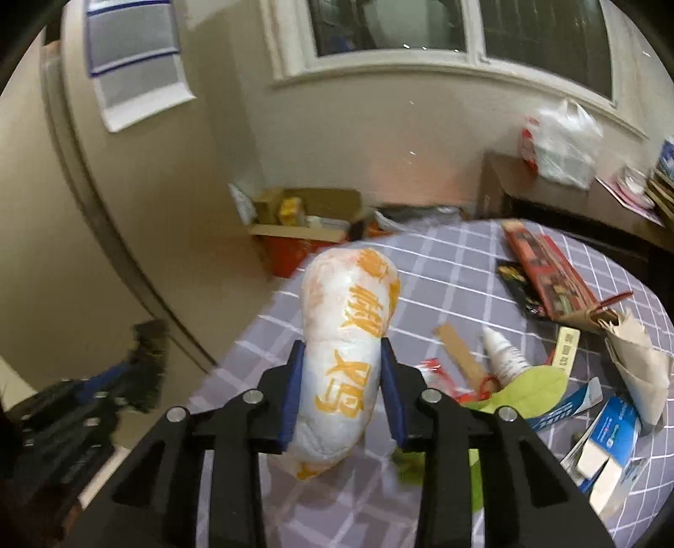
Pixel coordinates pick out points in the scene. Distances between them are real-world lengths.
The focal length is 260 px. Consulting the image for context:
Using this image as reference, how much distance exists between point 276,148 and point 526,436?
50.05 inches

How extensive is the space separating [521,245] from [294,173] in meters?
1.11

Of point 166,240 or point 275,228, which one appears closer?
point 166,240

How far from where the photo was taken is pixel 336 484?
0.403ft

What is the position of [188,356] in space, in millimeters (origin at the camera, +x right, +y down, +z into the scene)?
(-503, 248, 739)

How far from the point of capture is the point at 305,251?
1.13 meters

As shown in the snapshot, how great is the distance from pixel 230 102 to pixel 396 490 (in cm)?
140.7

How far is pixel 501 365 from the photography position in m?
0.15

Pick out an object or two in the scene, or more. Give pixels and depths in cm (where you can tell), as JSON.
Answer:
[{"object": "red flat box", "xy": [548, 274], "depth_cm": 18.8}, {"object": "green wrapper", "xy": [527, 391], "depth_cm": 11.8}, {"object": "white bottle", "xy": [501, 349], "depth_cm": 15.3}, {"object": "paper bag", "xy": [640, 358]}, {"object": "purple checked tablecloth", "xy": [442, 269], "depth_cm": 24.6}]

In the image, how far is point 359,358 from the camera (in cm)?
10.4

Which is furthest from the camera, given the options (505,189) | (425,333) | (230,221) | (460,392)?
(230,221)

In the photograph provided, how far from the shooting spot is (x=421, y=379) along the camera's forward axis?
8.7cm

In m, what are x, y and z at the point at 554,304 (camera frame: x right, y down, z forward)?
(0.184, 0.019, 0.164)

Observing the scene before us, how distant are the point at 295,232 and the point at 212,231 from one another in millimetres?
360

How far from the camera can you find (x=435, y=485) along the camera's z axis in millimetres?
42

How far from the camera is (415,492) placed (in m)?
0.11

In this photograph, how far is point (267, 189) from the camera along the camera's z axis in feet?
3.93

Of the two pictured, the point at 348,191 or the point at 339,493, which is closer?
the point at 339,493
